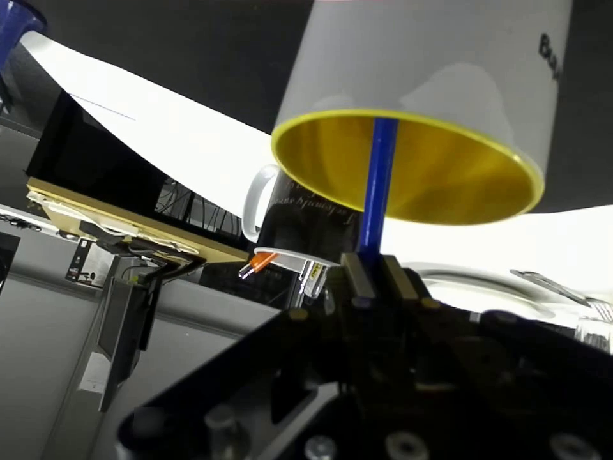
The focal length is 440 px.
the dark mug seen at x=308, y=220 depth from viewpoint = 310 millimetres
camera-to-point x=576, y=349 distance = 109 millimetres
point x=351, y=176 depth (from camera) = 178 millimetres
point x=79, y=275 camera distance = 2313 millimetres
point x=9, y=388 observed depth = 3321 millimetres
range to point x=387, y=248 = 657 millimetres
